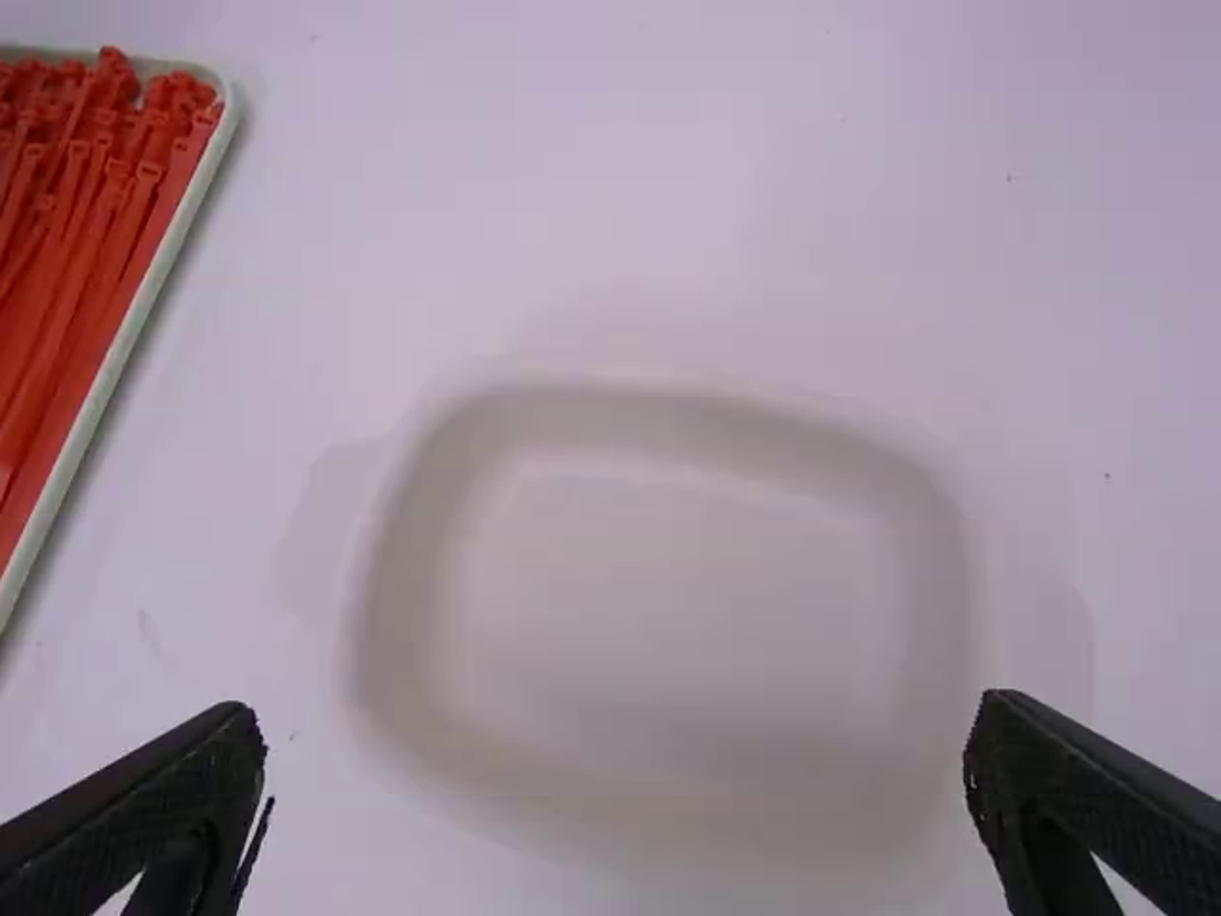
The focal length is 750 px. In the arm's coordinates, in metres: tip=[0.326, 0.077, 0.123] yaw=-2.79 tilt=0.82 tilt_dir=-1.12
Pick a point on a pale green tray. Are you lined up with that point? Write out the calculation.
Pale green tray: at (48, 504)
Spot straight below the gripper: (671, 748)
Offset right in the image ≈ -0.236 m
Offset up in the image ≈ 0.088 m
Image right, in the arm's axes = (cos(yaw), sin(yaw)) = (cos(-2.79), sin(-2.79)) = (-0.939, -0.344)
Image up, in the arm's axes = (-sin(yaw), cos(yaw)) = (0.344, -0.939)
Move = offset right × image right + offset up × image up = -0.236 × (-0.939, -0.344) + 0.088 × (0.344, -0.939) = (0.252, -0.001) m
New position = tip + move = (0.326, 0.077) + (0.252, -0.001) = (0.578, 0.076) m
Length of the move = √(0.252² + (-0.001)²) = 0.252 m
Lined up (within 0.02 m)? 0.252 ≥ 0.02, so no
